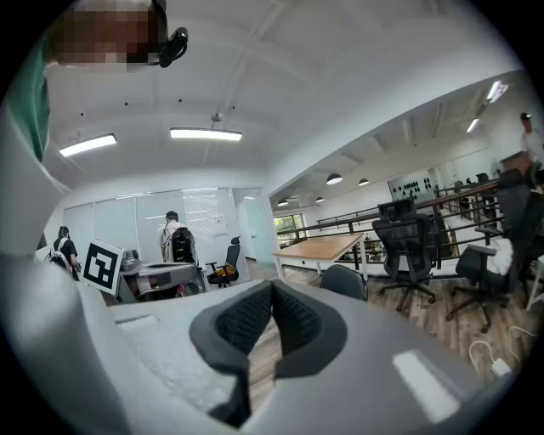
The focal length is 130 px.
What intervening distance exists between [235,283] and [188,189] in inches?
95.14

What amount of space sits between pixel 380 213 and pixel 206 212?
10.159 ft

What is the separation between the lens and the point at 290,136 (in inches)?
109.36

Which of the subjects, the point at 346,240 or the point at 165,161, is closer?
the point at 346,240

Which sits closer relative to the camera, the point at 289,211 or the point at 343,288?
the point at 343,288

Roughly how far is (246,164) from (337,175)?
110.72 inches

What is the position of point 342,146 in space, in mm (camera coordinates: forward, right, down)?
(1830, 1160, -1192)

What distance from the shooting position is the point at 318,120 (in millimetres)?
2081

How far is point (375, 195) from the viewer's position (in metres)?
5.251

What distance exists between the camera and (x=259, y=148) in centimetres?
374.1

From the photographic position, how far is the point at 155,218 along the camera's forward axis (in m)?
2.138

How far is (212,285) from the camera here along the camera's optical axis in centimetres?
224.4

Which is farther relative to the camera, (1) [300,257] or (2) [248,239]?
(2) [248,239]

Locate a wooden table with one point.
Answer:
(320,245)

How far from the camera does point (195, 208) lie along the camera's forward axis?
8.613 feet

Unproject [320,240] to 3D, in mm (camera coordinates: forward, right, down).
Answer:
(1926, 741, 370)

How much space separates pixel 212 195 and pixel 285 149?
214.7cm

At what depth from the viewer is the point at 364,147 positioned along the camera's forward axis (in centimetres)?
412.9
